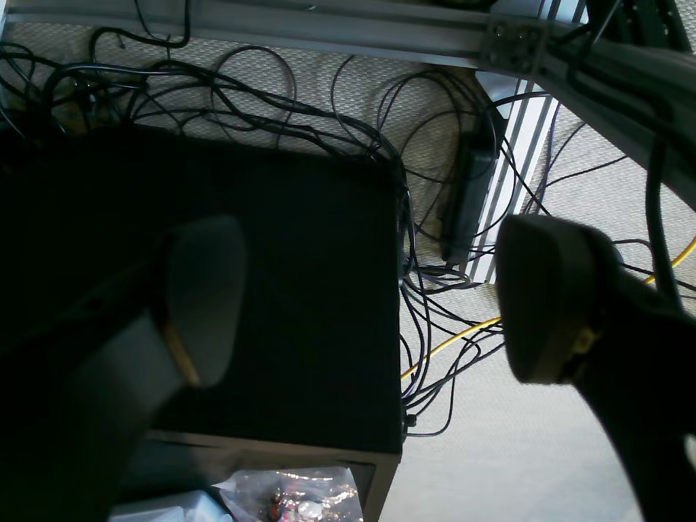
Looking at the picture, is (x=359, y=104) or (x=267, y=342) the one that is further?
(x=359, y=104)

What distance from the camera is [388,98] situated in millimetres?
558

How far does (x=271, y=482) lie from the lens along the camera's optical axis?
10.97 inches

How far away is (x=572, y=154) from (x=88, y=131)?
724mm

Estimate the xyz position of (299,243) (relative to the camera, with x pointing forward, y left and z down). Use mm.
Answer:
(427, 50, -19)

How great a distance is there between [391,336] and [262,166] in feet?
1.12

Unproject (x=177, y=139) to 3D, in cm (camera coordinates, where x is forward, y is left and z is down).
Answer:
(60.7, 24.9, -18.0)

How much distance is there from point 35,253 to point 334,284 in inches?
11.15

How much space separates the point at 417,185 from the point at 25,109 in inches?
22.56

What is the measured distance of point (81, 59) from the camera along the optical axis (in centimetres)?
57.9

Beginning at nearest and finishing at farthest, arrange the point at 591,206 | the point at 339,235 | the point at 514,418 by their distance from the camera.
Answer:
the point at 339,235 → the point at 591,206 → the point at 514,418

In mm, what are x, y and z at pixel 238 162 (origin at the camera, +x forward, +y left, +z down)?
(569, 152, -139)

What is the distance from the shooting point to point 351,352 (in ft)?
1.04

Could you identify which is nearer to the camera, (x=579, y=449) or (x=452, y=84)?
(x=452, y=84)

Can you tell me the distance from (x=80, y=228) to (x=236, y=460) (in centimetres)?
30.2

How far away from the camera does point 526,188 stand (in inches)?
23.23

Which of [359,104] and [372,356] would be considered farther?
[359,104]

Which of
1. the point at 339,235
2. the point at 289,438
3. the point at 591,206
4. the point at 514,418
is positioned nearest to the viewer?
the point at 289,438

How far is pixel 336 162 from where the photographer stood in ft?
1.95

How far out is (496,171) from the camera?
572 millimetres

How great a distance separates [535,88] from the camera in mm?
497

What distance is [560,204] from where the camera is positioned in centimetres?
61.6

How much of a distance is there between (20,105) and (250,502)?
62.9 centimetres
